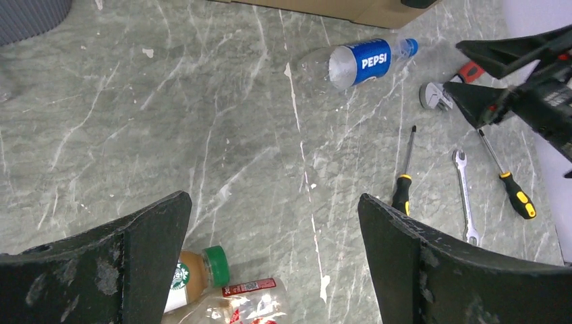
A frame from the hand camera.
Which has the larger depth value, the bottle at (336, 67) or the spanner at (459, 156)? The more distant is the spanner.
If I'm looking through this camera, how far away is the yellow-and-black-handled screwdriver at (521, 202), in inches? I'd estimate 21.9 in.
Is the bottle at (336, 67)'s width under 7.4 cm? yes
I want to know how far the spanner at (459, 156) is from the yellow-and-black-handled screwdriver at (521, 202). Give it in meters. Just about 0.163 m.
